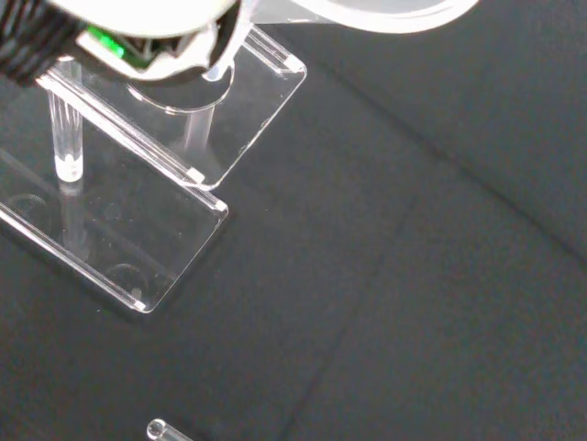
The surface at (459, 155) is 0.0 inches above the tabletop.
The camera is 14.7 inches above the tabletop.
